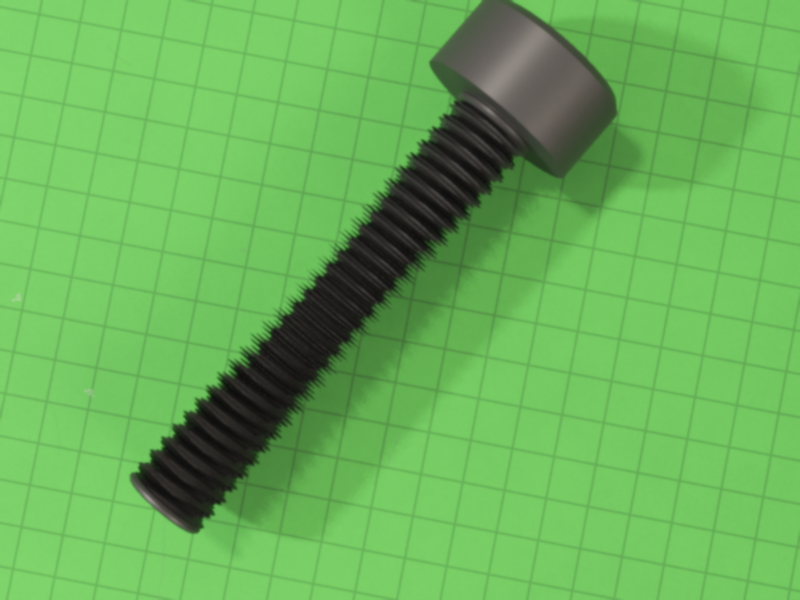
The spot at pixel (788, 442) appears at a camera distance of 35.8 cm.
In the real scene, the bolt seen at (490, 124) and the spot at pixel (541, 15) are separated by 4.1 cm, point to point.
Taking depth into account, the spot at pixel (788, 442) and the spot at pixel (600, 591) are 5.4 cm apart.
